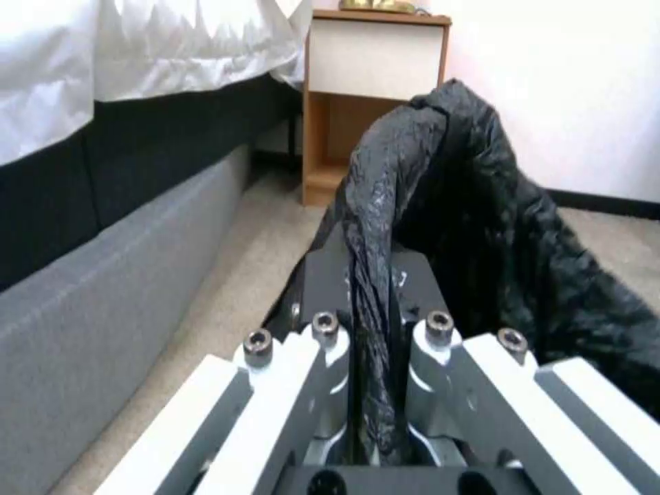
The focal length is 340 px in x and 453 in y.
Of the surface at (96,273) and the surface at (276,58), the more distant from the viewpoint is the surface at (276,58).
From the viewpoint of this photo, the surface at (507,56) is 45.2 inches away.
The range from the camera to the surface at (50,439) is 14.6 inches.
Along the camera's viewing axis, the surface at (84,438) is 16.3 inches out.
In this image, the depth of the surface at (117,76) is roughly 15.2 inches.
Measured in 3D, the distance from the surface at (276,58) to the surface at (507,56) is 32.5 inches.
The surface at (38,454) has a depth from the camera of 14.1 inches.
